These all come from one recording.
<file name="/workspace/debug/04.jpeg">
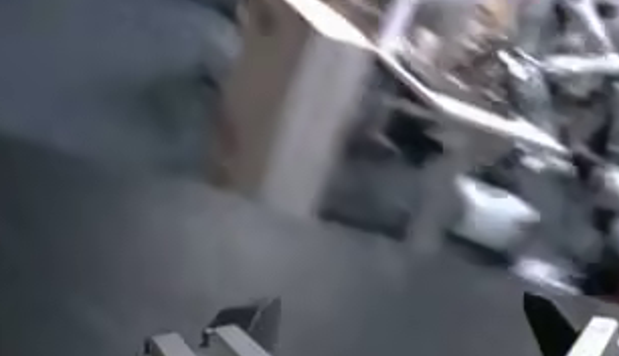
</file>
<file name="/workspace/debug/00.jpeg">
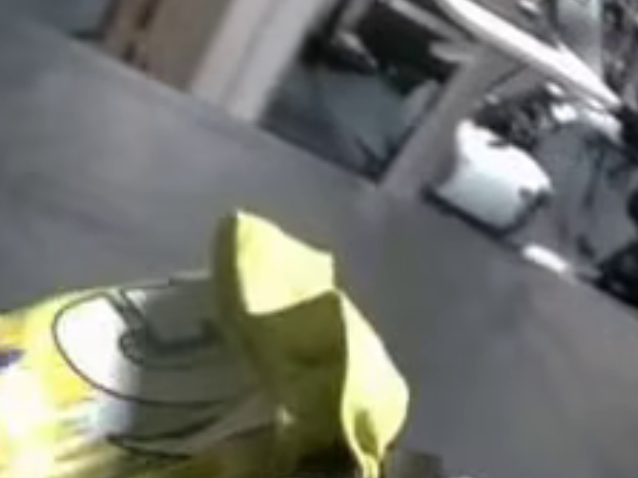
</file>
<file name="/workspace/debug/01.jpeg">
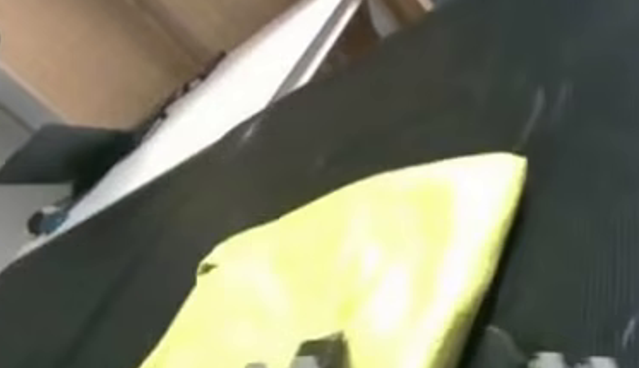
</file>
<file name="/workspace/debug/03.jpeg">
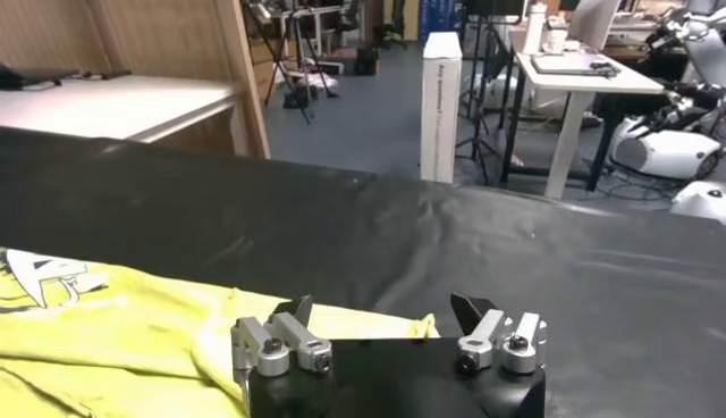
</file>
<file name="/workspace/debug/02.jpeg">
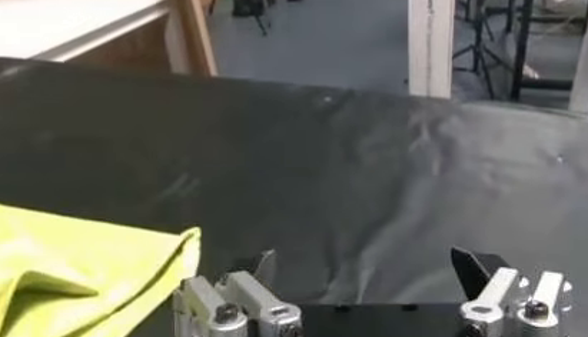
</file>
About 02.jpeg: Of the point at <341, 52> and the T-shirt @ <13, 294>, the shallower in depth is the T-shirt @ <13, 294>.
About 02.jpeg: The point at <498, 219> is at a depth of 40 cm.
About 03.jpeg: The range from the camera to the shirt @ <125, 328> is 36 cm.
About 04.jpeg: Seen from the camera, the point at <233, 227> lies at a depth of 64 cm.
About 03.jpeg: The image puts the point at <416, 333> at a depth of 35 cm.
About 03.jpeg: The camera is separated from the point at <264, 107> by 386 cm.
